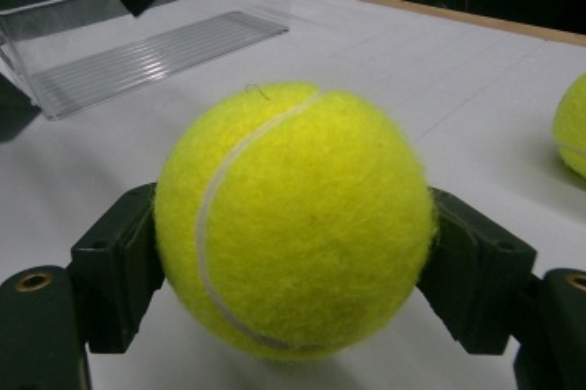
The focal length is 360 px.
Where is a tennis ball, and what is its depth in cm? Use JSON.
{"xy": [295, 208], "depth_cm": 5.2}
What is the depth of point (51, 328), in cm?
5.0
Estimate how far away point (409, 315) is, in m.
0.135
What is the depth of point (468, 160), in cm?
20.0
